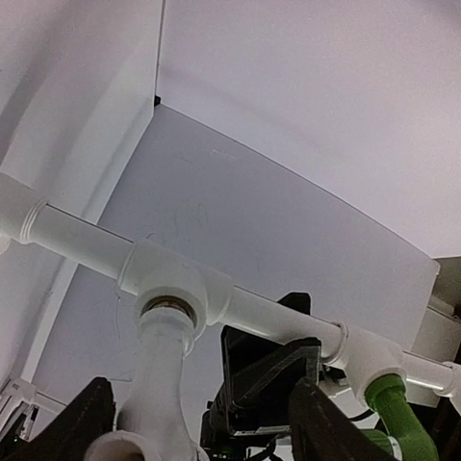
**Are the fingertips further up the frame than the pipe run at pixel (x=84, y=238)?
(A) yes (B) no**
(B) no

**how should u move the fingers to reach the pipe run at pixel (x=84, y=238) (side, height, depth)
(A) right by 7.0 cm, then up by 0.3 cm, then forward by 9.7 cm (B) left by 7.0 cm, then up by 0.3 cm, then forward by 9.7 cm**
(B) left by 7.0 cm, then up by 0.3 cm, then forward by 9.7 cm

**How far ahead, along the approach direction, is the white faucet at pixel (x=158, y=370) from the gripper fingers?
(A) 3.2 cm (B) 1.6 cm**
(B) 1.6 cm

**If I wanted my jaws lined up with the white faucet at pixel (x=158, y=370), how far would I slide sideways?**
left by 1.8 cm

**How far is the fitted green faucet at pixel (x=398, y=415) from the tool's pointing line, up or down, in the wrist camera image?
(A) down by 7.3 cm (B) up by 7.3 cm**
(A) down by 7.3 cm

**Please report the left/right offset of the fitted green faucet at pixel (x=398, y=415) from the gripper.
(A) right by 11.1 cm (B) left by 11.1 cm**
(A) right by 11.1 cm

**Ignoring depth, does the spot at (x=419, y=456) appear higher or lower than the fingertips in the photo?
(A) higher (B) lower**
(B) lower

